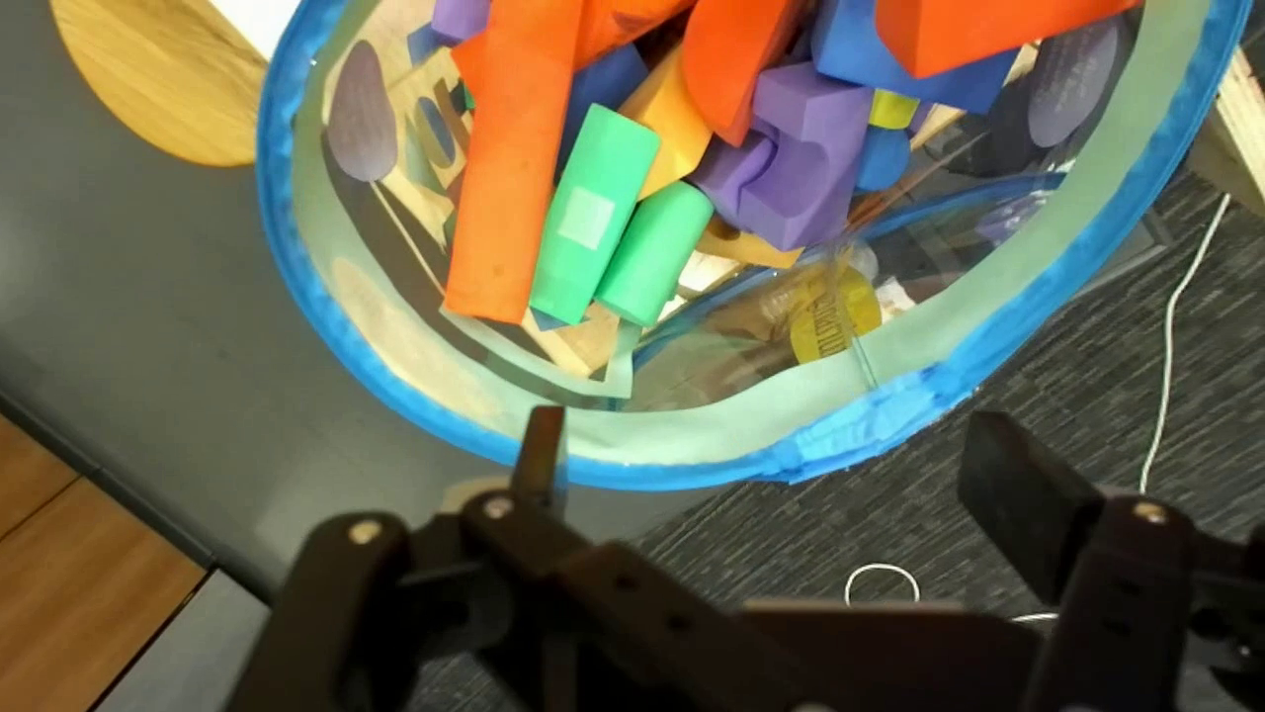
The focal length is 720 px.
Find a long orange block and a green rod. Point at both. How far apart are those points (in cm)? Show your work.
Long orange block: at (517, 168), depth ≈ 31.5 cm
Green rod: at (658, 252), depth ≈ 37.7 cm
Offset across the image ≈ 6.9 cm
Depth offset = 37.7 − 31.5 = 6.2 cm
Distance = √(offset across the image² + depth offset²) = √(6.9² + 6.2²) = 9.3 cm
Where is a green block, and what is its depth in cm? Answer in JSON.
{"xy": [597, 218], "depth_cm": 35.5}
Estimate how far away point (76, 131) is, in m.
1.74
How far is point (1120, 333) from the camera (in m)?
1.56
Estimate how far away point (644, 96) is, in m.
0.36
